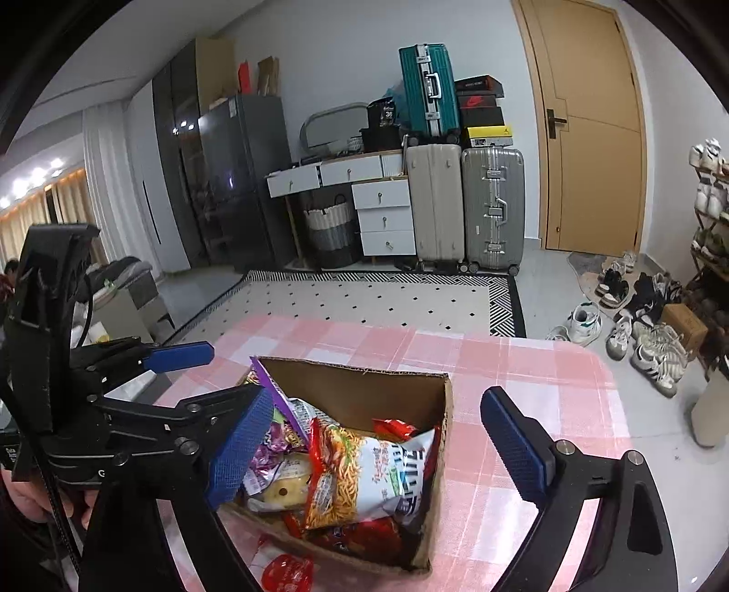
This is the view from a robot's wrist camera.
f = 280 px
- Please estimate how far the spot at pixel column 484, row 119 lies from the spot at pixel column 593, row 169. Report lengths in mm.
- Approx. 1105 millimetres
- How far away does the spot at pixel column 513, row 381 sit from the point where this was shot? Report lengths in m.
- Approx. 0.386 metres
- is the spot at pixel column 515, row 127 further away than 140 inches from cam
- No
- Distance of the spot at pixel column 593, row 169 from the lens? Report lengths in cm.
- Approx. 161.4 centimetres
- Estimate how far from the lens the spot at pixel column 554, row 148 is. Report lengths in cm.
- Approx. 169.4 centimetres
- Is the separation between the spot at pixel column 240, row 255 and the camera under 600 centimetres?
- Yes
